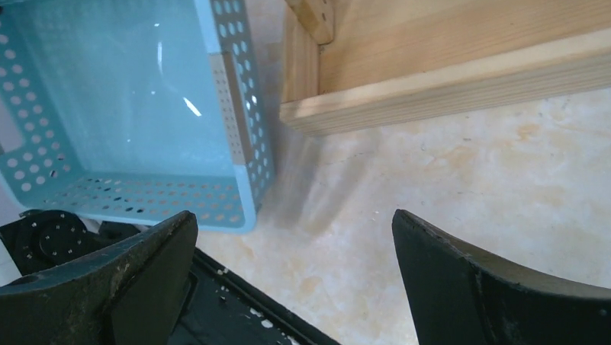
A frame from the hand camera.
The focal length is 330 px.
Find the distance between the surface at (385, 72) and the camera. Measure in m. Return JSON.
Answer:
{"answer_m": 0.299}
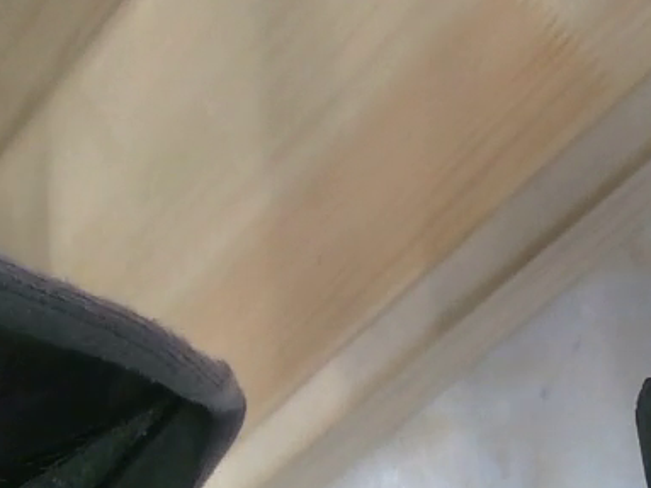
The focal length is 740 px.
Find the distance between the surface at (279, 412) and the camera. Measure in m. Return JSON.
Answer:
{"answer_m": 0.275}
